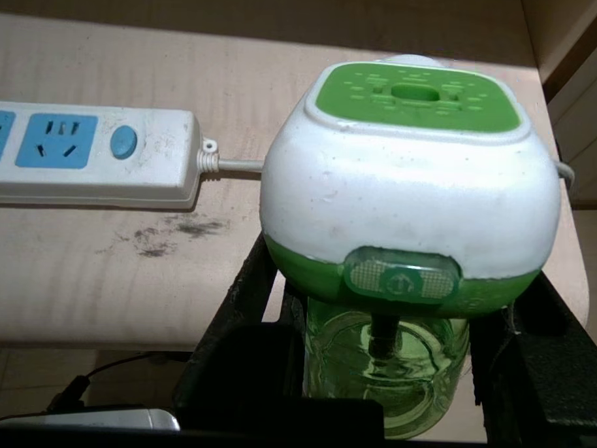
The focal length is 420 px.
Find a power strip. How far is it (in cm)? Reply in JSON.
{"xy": [63, 150], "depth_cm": 22.2}
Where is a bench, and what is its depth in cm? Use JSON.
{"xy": [30, 284], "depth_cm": 21.9}
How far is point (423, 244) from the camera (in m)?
0.074
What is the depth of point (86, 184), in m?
0.217
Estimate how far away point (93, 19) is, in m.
0.310
